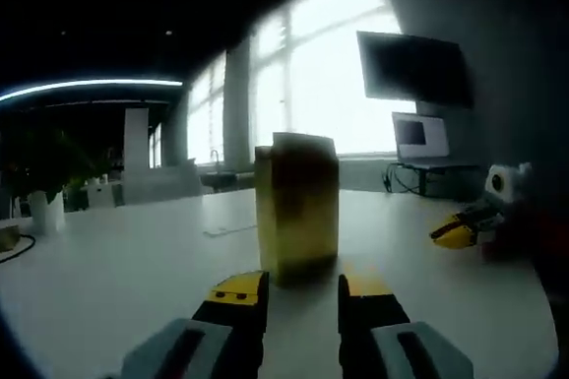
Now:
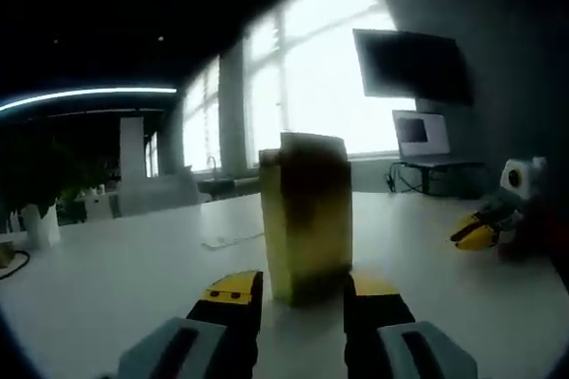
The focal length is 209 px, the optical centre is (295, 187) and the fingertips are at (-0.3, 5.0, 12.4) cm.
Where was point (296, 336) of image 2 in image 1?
[284, 315]
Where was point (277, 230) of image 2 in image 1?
[268, 223]
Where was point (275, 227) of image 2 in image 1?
[266, 220]
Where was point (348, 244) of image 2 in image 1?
[334, 236]
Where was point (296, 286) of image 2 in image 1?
[285, 271]
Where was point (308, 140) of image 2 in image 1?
[299, 139]
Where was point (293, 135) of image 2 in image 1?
[285, 134]
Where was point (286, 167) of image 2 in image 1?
[277, 165]
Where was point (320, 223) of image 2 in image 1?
[309, 218]
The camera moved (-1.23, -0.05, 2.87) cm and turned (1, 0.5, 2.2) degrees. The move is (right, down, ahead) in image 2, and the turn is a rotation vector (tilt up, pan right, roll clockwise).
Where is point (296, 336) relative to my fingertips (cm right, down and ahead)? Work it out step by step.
Match in image 1: (284, 315)
Lens distortion: too large to triangulate
Depth ≈ 15.3 cm
Right of the camera ≈ 0.1 cm
Down from the camera ≈ 13.4 cm
From the fingertips = (right, down, depth) - fingertips = (0.1, 13.4, 15.3) - (-0.3, 5.0, 12.4) = (0.4, 8.4, 2.9) cm
Between the fingers? no
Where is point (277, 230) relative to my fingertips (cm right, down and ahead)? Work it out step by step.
Match in image 1: (268, 223)
Lens distortion: small
Without the rotation = (268, 223) rotated by (-1, -0.5, -2.2) degrees = (268, 228)
Disparity in x = 268 - 277 = -9 px, too small to triangulate
Depth ≈ 20.2 cm
Right of the camera ≈ -1.8 cm
Down from the camera ≈ 4.3 cm
From the fingertips = (right, down, depth) - fingertips = (-1.8, 4.3, 20.2) - (-0.3, 5.0, 12.4) = (-1.5, -0.7, 7.8) cm
Between the fingers? no
